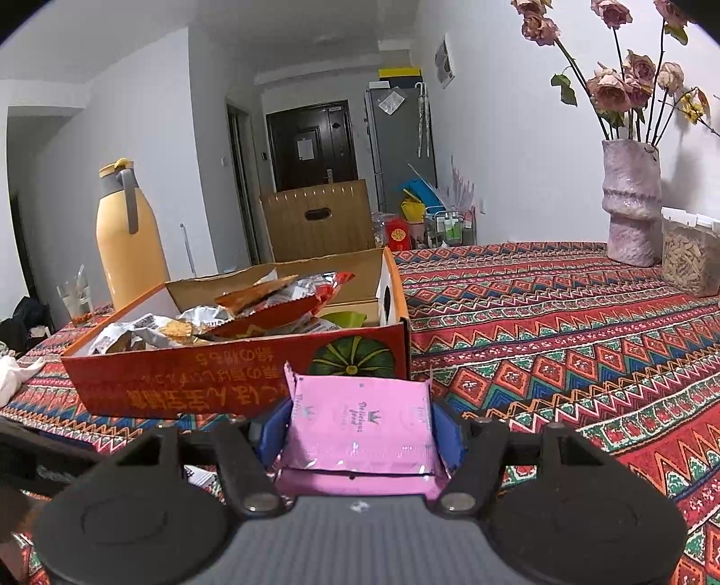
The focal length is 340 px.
- how wide the pink packet located at [361, 425] is in millimeters?
= 54
- What is the distance between the camera and the red cardboard box located at [231, 376] in millimeters?
= 221
- Please tell me the depth of the pink vase as seen from the camera. In millimeters, please.
= 413
- Guess how far the pink packet located at [361, 425] is from the lens. In millimeters, please.
= 123
